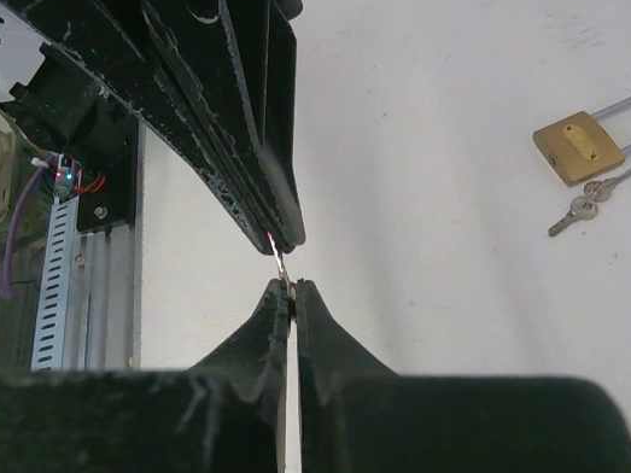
At what distance from the camera does the spot at [369, 409] appear?
Answer: 3.3 cm.
What's the range from the camera to the spot at [331, 106]?
Answer: 49.2 cm.
Any idea how far the spot at [349, 130] is from the spot at [93, 176]?
Answer: 29.7 cm.
Depth of the spot at [109, 292] from the viewer?
Answer: 47.3 cm.
Tell me the distance between the camera and the spot at [93, 176].
Answer: 53.0 cm.
From where the camera is, is the spot at [583, 182] the more distant one compared to the spot at [130, 35]? Answer yes or no.
Answer: Yes.
